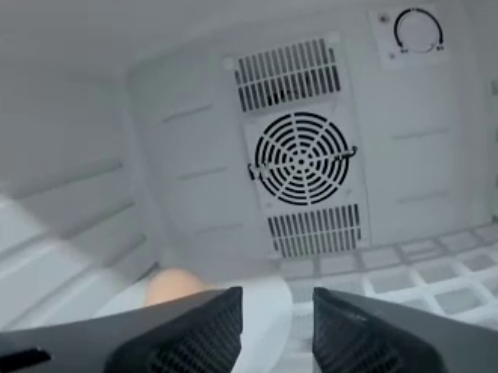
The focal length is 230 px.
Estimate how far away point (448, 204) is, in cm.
18.4
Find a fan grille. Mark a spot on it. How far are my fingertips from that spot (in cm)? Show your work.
Where the fingertips would meet: pixel (266, 284), depth ≈ 10.7 cm
Fan grille: pixel (304, 159), depth ≈ 19.1 cm
Forward = object depth - fingertip depth = 19.1 - 10.7 = 8.4 cm
Right of the fingertips ≈ 2.7 cm
Down from the fingertips ≈ -6.9 cm
Total distance = sqrt(forward^2 + right^2 + down^2) = sqrt(8.4^2 + 2.7^2 + (-6.9)^2) = 11.2 cm
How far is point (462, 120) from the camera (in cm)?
16.5
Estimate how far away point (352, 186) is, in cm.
19.5
